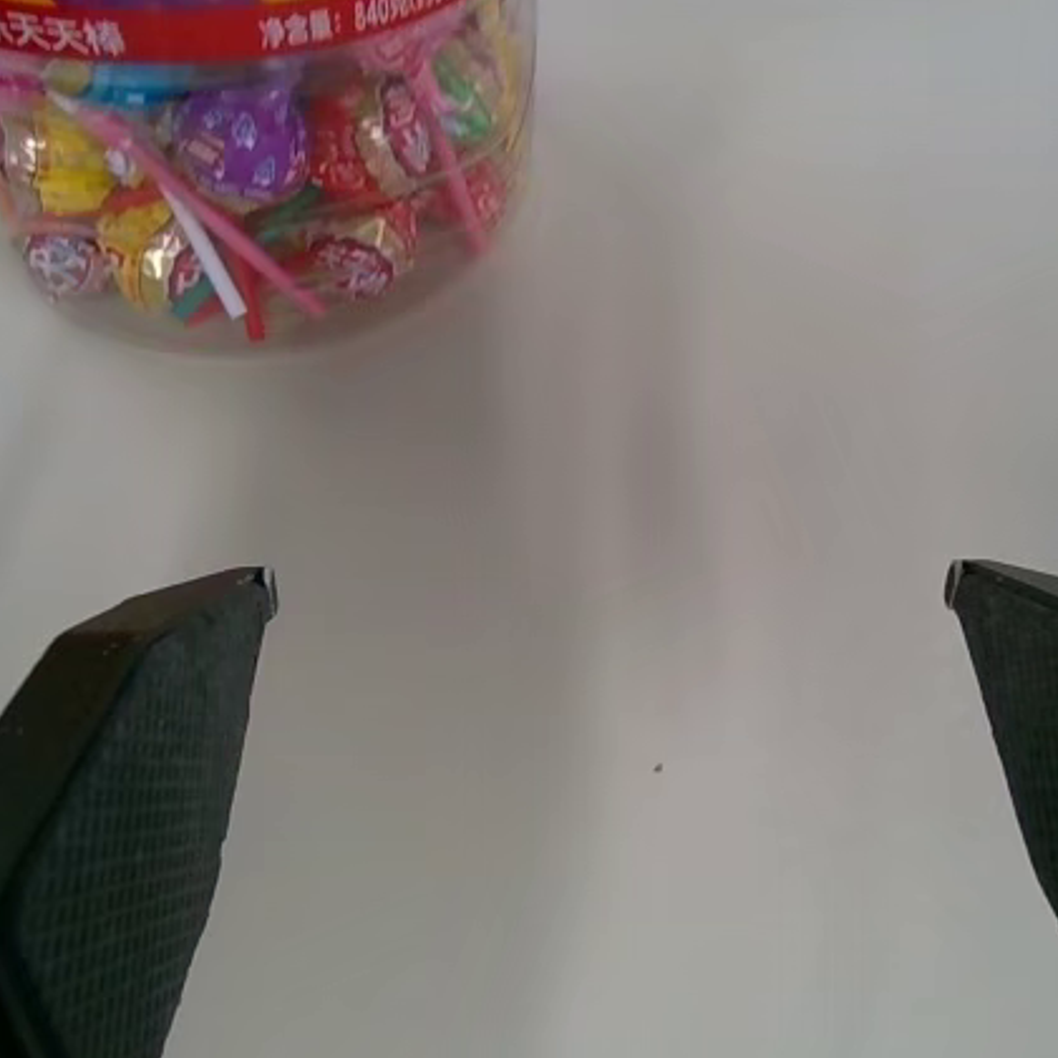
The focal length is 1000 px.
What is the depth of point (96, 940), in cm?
6.4
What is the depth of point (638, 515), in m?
0.207
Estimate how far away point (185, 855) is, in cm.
7.8
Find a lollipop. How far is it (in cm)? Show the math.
Location: (238, 137)
Opposite edges: (173, 154), (307, 144)
Size in the image = √((307 − 173)² + (154 − 144)²) = 134 px
Real size ≈ 2.3 cm
Depth = focal length × real size ÷ size in the image = 1000 × 2.3 ÷ 134 = 17.2 cm
